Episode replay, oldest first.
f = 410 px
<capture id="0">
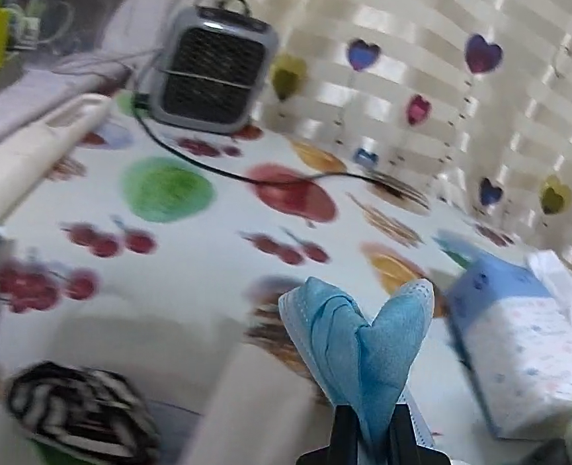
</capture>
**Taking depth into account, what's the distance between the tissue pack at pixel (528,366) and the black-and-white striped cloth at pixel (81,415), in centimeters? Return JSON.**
{"value_cm": 25.2}

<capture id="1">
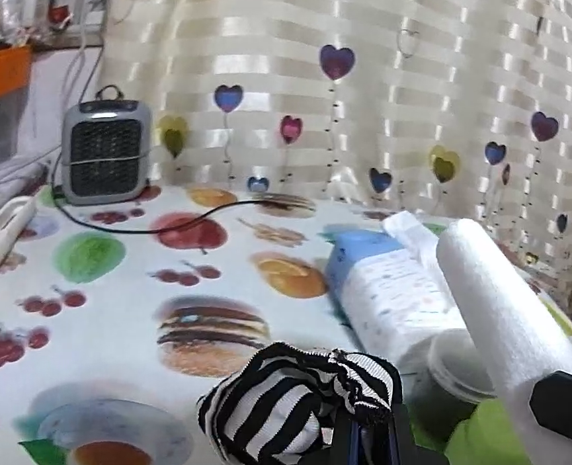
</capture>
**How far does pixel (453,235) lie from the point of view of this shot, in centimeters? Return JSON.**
{"value_cm": 13.6}

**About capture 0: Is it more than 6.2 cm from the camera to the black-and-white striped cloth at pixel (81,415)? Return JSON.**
{"value": true}

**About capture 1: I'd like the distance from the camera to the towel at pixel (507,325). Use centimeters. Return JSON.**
{"value_cm": 11.3}

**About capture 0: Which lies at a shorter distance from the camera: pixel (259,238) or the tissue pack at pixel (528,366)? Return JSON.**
{"value": "tissue pack at pixel (528,366)"}

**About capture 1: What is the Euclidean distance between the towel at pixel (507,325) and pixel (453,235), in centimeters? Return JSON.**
{"value_cm": 3.8}

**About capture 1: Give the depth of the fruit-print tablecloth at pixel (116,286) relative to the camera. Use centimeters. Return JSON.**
{"value_cm": 36.2}

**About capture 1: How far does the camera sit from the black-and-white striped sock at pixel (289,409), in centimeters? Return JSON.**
{"value_cm": 10.6}

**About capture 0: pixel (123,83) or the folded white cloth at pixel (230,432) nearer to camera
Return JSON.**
{"value": "folded white cloth at pixel (230,432)"}

